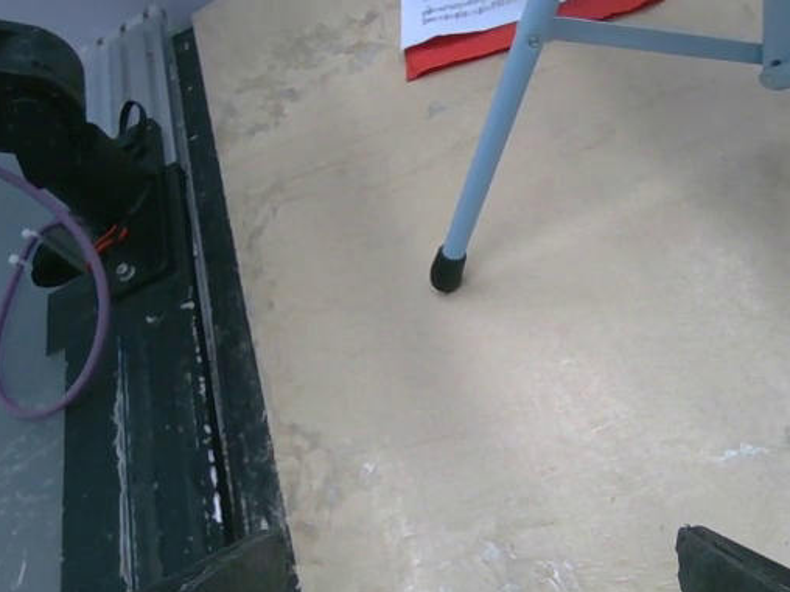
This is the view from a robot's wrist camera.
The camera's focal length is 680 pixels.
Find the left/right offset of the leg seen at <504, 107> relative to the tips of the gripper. right 12 millimeters
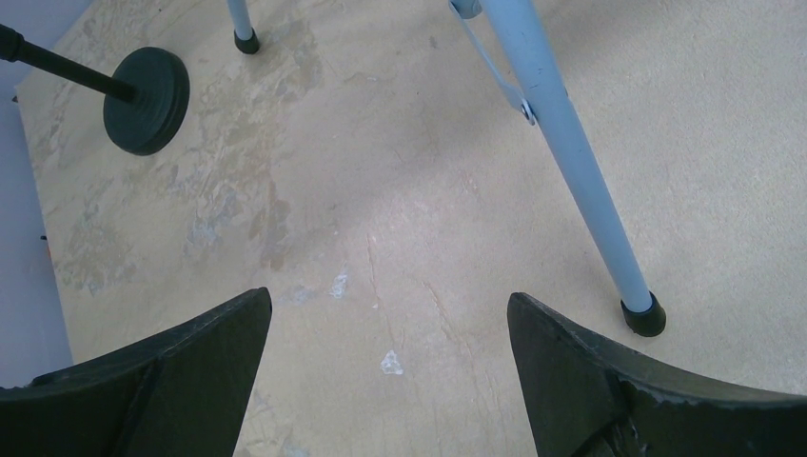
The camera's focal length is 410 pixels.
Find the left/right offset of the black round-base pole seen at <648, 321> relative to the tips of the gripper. right 133 millimeters
